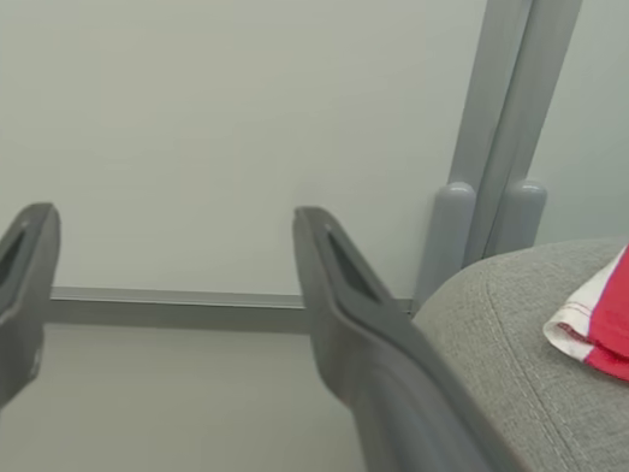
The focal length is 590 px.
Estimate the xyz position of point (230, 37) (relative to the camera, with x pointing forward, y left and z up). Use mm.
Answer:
(560, 79, 192)

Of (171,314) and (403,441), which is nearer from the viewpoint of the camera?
(403,441)

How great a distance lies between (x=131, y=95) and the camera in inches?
22.64

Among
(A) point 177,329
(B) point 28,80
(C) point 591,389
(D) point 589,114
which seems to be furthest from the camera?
(A) point 177,329

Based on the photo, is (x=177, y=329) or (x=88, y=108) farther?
(x=177, y=329)

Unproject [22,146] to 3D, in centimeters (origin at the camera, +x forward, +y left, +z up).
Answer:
(58.7, 31.6, 10.0)

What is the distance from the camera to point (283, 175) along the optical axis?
646 mm

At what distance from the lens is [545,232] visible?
729 millimetres

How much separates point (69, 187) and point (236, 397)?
0.318 m

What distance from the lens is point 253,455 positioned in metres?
0.638

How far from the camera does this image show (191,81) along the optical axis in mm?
578

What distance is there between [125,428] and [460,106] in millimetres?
494

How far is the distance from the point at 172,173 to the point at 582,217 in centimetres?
44.6

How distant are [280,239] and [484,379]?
382 millimetres

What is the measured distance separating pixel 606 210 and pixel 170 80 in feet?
1.597

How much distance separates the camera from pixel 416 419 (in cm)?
7.3

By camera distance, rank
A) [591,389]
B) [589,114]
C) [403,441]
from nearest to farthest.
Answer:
[403,441] → [591,389] → [589,114]

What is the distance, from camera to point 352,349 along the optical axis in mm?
85

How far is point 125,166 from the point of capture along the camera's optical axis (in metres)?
0.616

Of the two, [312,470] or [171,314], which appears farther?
[171,314]

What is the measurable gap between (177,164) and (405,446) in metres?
0.582

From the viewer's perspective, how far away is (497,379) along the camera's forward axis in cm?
33.1

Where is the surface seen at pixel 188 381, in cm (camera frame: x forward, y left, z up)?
(71.1, 15.2, -17.9)
